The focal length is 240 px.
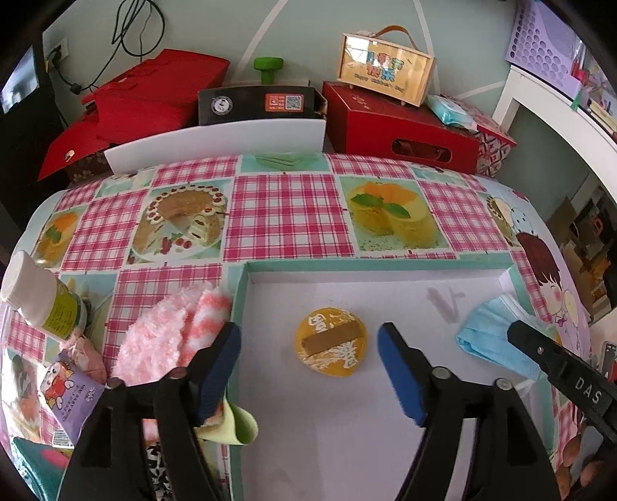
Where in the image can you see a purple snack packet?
(71, 397)

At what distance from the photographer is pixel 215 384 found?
0.077 metres

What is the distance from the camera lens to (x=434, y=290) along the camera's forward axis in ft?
0.665

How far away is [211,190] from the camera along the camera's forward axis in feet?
0.832

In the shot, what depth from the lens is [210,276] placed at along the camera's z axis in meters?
0.199

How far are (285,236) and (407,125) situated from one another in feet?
1.109

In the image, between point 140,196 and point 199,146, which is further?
point 199,146

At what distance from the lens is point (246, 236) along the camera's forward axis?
0.224m

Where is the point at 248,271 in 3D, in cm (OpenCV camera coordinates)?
(-4.5, 0.5, 17.7)

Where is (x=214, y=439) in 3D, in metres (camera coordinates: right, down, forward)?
(-0.056, 0.105, 0.107)

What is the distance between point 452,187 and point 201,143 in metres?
0.396

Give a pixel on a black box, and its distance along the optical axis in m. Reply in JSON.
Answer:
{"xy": [258, 104], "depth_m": 0.290}

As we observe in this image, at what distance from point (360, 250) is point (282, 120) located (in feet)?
0.775

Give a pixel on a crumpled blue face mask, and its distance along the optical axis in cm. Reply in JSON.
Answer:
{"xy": [494, 335], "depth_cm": 15.2}

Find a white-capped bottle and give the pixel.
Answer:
(42,301)

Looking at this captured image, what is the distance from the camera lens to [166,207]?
0.784ft

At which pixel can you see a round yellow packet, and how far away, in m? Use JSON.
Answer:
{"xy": [331, 347], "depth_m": 0.153}

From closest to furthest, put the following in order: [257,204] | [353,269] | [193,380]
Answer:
[193,380] → [353,269] → [257,204]

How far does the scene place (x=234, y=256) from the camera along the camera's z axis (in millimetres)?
211

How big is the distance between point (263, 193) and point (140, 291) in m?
0.169

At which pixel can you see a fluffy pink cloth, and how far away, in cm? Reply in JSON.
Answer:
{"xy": [170, 335], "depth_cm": 13.0}

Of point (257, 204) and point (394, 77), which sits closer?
point (257, 204)

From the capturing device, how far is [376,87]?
395mm
